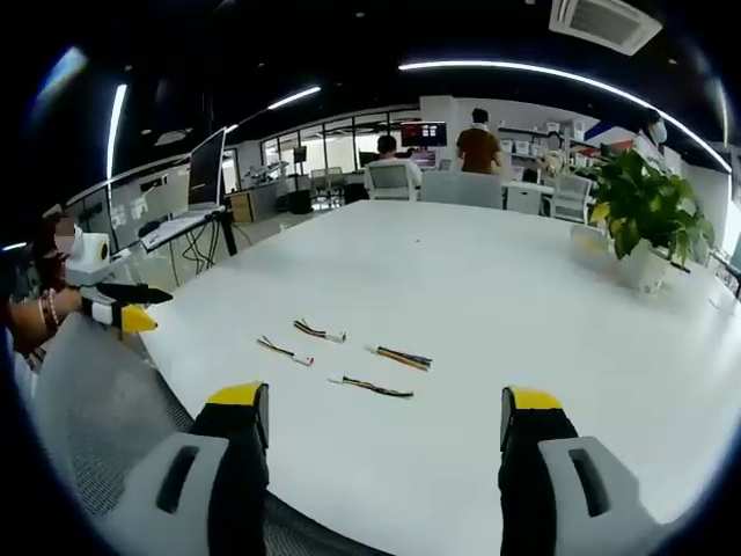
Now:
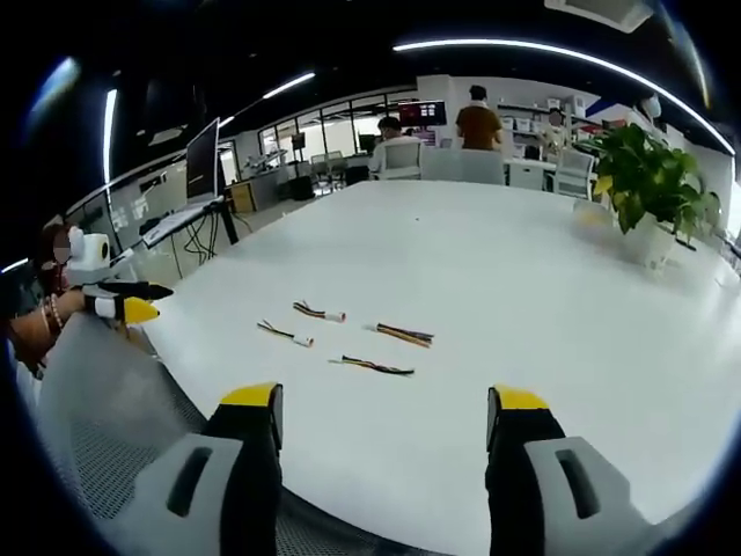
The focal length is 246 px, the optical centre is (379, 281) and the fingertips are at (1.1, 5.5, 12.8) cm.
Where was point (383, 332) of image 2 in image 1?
[383, 355]
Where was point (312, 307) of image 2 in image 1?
[312, 326]
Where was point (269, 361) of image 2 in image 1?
[266, 376]
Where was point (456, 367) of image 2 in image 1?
[454, 391]
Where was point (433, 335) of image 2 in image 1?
[431, 359]
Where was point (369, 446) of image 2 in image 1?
[369, 465]
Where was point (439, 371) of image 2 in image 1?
[438, 393]
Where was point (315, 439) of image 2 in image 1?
[314, 456]
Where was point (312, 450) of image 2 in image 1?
[311, 465]
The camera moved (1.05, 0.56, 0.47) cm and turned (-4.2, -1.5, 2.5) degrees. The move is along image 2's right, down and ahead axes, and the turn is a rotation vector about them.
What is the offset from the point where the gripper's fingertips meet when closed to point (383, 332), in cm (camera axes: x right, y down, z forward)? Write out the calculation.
Match in image 1: (383, 355)
Lens distortion: small
Without the rotation = (383, 355) rotated by (4.2, 1.5, -2.5) degrees = (392, 335)
Shift in x = 392 − 383 = 9 px, too small to triangulate
Estimated depth ≈ 28.8 cm
Right of the camera = (x − centre x) × depth ÷ focal length = (383 − 379) × 28.8 ÷ 246 = 0.5 cm
Down from the camera = (y − centre y) × depth ÷ focal length = (332 − 281) × 28.8 ÷ 246 = 6.0 cm
From the fingertips = (right, down, depth) − fingertips = (0.5, 6.0, 28.8) − (1.1, 5.5, 12.8) = (-0.6, 0.5, 16.0) cm
Between the fingers? no
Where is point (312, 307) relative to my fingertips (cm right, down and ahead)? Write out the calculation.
Match in image 1: (312, 326)
Lens distortion: small
Without the rotation = (312, 326) rotated by (4.2, 1.5, -2.5) degrees = (321, 310)
Shift in x = 321 − 312 = 9 px, too small to triangulate
Estimated depth ≈ 34.5 cm
Right of the camera ≈ -9.8 cm
Down from the camera ≈ 3.7 cm
From the fingertips = (right, down, depth) − fingertips = (-9.8, 3.7, 34.5) − (1.1, 5.5, 12.8) = (-10.9, -1.8, 21.7) cm
Between the fingers? no
